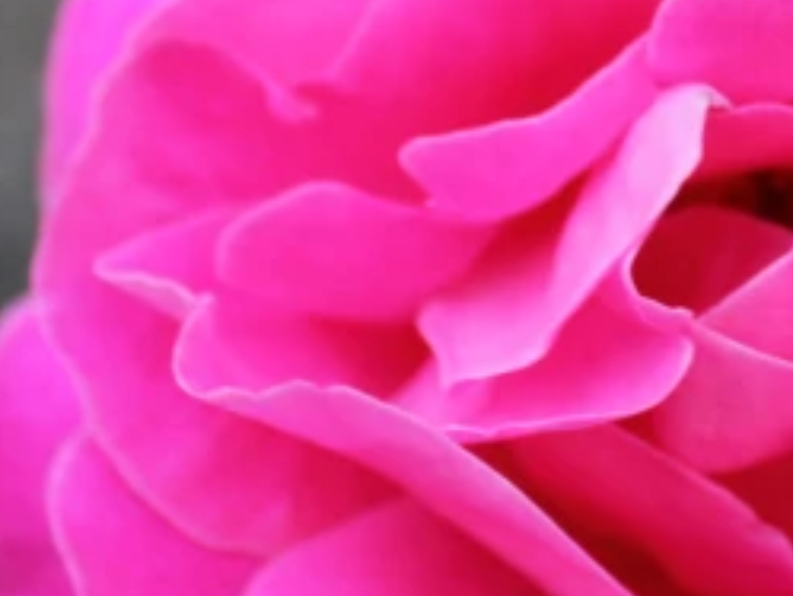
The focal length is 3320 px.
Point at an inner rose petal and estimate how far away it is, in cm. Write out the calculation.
Location: (565, 250)
Endpoints: (441, 377), (708, 106)
Span in pixels = √((708 - 441)² + (377 - 106)²) = 380 px
Actual span ≈ 2.1 cm
Distance from the camera = focal length × actual span / span in pixels = 3320 × 2.1 / 380 = 18.3 cm
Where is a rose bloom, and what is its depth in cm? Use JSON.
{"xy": [791, 364], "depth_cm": 17.9}
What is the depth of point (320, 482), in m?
0.19
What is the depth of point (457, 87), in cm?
19.3
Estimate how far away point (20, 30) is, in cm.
61.3
